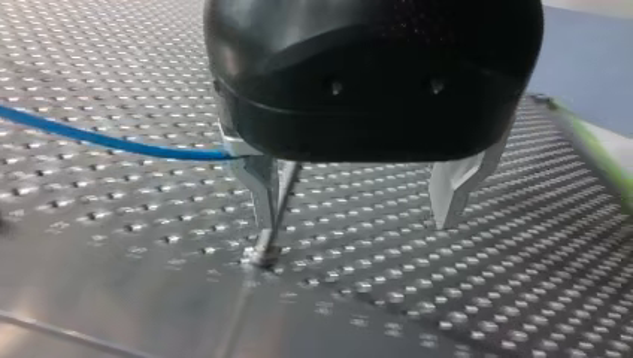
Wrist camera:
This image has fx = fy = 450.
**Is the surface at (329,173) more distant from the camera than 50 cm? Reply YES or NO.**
NO

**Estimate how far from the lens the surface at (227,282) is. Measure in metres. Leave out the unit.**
0.235

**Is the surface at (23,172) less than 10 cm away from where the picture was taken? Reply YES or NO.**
NO

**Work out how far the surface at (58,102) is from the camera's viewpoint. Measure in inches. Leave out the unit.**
12.5

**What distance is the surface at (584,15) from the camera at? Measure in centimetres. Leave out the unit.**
107.6

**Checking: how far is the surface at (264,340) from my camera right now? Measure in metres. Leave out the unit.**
0.214

